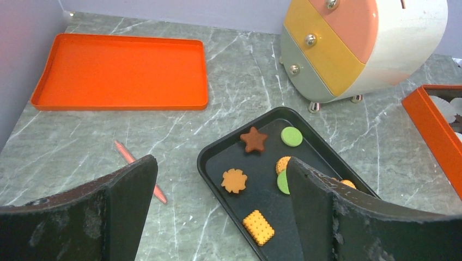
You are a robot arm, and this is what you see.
**The star at (254, 138) — how far ahead of the fingertips along the approach axis? I need it in cm. No need to be exact. Digits only.**
19

**Sideways adjustment for the green round at (291, 134)? I need it in cm. No need to be exact.**
right by 13

**fingertips to the baking tray at (114, 73) under 100 centimeters? Reply YES or NO.**
YES.

**how far do I still have to push forward to be even with the green round at (291, 134)
I need it in cm. No need to be exact. Digits only.**
22

